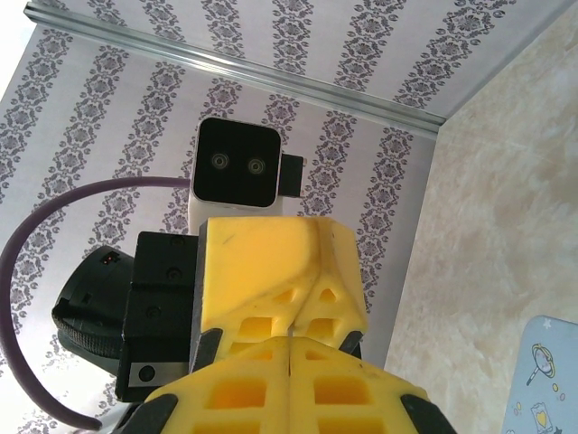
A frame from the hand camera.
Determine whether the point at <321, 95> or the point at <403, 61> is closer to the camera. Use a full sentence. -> Measured from the camera, the closer of the point at <321, 95> and the point at <403, 61> is the point at <403, 61>.
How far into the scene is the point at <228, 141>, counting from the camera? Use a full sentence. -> The point at <228, 141> lies at roughly 0.175 metres from the camera.
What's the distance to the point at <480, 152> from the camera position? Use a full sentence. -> The depth of the point at <480, 152> is 0.524 metres.
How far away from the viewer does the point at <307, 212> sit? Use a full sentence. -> The camera's distance to the point at <307, 212> comes out to 0.768 metres.
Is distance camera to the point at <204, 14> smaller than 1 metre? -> Yes.
